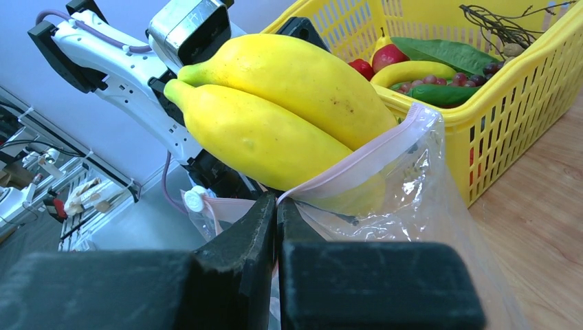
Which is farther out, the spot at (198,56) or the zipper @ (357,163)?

spot at (198,56)

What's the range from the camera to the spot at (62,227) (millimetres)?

962

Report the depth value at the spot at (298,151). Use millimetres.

140

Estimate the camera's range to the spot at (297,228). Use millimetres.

97

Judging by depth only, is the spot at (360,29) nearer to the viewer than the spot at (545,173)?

No

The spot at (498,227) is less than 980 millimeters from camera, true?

Yes

